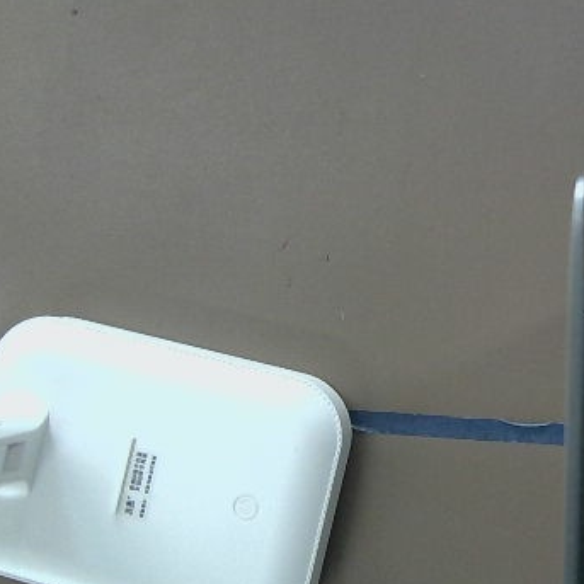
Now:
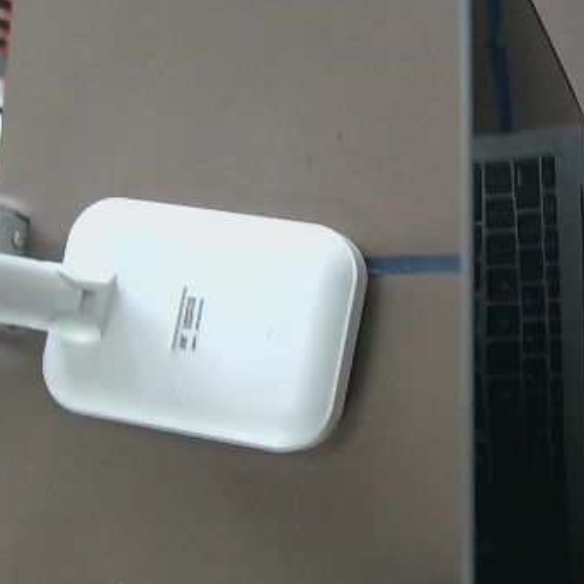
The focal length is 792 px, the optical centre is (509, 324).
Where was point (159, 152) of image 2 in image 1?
[106, 256]
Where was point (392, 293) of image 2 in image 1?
[381, 456]
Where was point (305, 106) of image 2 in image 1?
[287, 218]
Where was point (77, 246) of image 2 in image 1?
[2, 375]
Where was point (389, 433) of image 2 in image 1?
out of view
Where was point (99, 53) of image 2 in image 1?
[37, 126]
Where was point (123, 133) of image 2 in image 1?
[63, 229]
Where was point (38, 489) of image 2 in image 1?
out of view
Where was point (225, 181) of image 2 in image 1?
[186, 300]
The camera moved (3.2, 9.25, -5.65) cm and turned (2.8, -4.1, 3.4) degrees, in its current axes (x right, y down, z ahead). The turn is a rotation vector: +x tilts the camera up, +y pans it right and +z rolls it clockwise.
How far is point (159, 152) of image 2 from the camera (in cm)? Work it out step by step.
Match in image 1: (106, 256)
Lens distortion: small
Corrected for the turn = (106, 256) rotated by (-2.8, 4.1, -3.4) degrees = (174, 318)
Parallax in y = 318 - 152 = 166 px
Pixels from centre = 318 - 324 = -6 px
Depth = (focal length · move down - pixels from centre · move ahead) / parallax = (792 · 9.25 - (-6) · (-5.65)) / 166 = (7326 - 33.9) / 166 = 7292.1 / 166 = 43.9 cm
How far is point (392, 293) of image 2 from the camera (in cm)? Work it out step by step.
Match in image 1: (381, 456)
Lens distortion: small
Corrected for the turn = (381, 456) rotated by (-2.8, 4.1, -3.4) degrees = (447, 501)
Parallax in y = 501 - 293 = 208 px
Pixels from centre = 501 - 324 = 177 px
Depth = (focal length · move down - pixels from centre · move ahead) / parallax = (792 · 9.25 - 177 · (-5.65)) / 208 = (7326 - (-1000.05)) / 208 = 8326.05 / 208 = 40.0 cm
